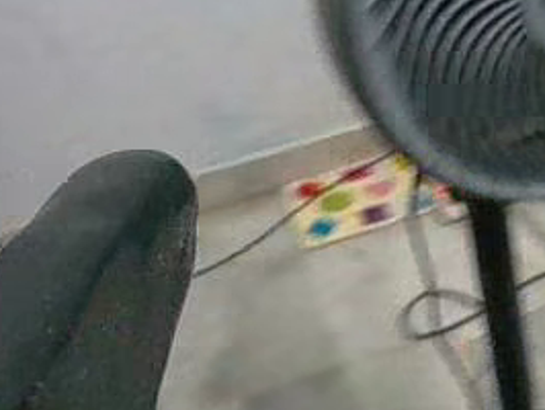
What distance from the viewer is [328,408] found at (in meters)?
1.083

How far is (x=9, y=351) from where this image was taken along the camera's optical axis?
0.066 m

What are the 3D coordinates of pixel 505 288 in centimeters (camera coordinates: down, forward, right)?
(7.2, 70.5, 20.0)

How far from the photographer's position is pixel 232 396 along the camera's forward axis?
1141mm

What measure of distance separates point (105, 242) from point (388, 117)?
1.302ft

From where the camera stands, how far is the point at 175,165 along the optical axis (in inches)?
4.03

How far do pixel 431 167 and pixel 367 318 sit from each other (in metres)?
0.734

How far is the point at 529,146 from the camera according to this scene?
49.3 centimetres

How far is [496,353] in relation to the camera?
74.5 centimetres

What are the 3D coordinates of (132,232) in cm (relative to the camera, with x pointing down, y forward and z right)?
(0.3, 8.3, -1.3)

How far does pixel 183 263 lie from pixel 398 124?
37.6cm

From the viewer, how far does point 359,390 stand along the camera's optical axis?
1094 mm

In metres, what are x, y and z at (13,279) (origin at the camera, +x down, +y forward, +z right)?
(0.006, 0.073, -0.021)

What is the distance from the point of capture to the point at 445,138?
478mm

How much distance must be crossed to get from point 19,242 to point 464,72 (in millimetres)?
418

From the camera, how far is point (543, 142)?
494 mm
